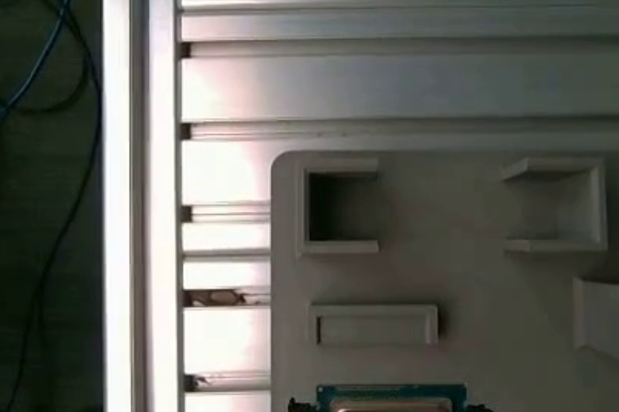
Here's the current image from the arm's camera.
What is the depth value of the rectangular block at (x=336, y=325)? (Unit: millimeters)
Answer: 271 millimeters
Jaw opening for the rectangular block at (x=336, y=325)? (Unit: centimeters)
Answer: 1.8 centimeters
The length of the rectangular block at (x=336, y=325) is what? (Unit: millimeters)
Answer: 56 millimeters
